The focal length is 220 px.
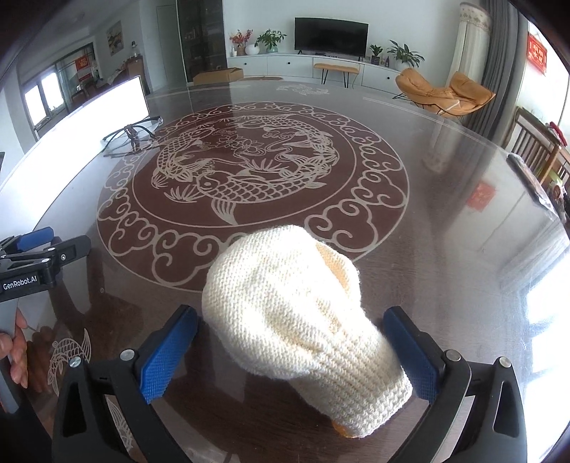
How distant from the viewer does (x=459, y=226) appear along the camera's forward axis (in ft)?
0.51

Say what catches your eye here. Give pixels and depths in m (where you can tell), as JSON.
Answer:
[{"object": "dark glass table", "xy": [445, 249]}, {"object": "cream knitted glove", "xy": [296, 321], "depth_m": 0.079}]

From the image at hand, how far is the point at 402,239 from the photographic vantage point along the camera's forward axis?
14.4 cm

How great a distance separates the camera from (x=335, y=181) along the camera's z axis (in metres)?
0.18

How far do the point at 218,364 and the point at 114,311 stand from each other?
0.09 meters

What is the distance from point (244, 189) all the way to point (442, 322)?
0.582 ft

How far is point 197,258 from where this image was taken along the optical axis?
13.5cm

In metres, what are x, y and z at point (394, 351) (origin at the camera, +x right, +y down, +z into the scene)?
(0.049, 0.049, 0.084)

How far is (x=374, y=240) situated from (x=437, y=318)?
0.07m

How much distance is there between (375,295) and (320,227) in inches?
2.35

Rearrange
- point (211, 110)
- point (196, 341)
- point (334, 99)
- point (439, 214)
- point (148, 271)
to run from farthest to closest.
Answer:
point (334, 99) > point (211, 110) > point (439, 214) > point (148, 271) > point (196, 341)

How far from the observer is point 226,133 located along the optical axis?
0.24m

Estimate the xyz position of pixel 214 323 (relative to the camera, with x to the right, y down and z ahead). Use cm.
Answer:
(-2.9, 3.1, 7.9)

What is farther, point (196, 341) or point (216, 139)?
point (216, 139)

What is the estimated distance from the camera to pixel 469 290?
118 millimetres

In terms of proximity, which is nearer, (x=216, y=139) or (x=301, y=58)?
(x=216, y=139)

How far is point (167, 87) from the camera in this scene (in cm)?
277.2

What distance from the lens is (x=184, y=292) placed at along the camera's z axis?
121 mm
